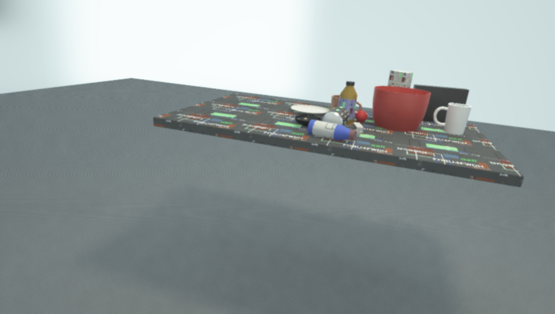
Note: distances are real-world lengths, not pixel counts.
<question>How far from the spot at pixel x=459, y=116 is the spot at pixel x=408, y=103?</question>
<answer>0.202 metres</answer>
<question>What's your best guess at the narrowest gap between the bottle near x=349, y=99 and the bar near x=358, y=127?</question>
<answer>0.051 metres</answer>
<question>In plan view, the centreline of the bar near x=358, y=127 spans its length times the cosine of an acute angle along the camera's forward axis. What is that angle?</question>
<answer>0°</answer>
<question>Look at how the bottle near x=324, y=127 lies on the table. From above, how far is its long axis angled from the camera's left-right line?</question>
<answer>29°</answer>
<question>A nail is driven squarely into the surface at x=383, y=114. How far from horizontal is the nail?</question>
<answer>11°</answer>
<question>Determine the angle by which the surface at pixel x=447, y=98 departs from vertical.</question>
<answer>0°</answer>
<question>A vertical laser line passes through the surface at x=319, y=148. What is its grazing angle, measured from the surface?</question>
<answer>0°</answer>
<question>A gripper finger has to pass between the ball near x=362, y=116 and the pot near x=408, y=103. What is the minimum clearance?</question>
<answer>0.019 metres</answer>
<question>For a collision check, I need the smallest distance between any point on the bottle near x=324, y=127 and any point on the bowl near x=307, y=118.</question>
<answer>0.051 metres</answer>
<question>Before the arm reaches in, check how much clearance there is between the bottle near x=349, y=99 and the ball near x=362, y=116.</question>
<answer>0.008 metres</answer>
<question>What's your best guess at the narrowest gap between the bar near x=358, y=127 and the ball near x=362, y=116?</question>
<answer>0.074 metres</answer>
